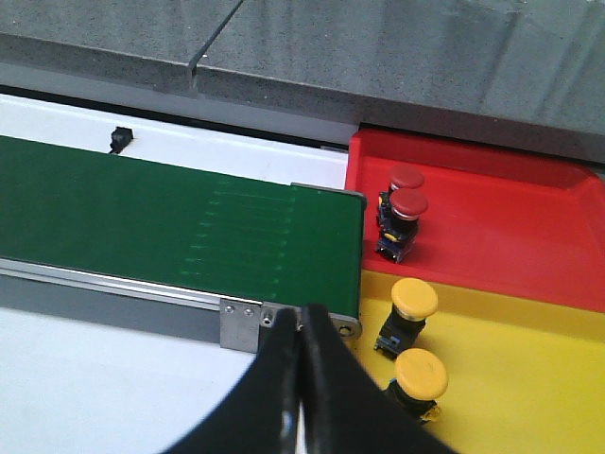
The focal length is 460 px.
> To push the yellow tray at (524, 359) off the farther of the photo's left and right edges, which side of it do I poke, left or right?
Right
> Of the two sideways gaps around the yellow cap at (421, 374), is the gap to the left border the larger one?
Yes
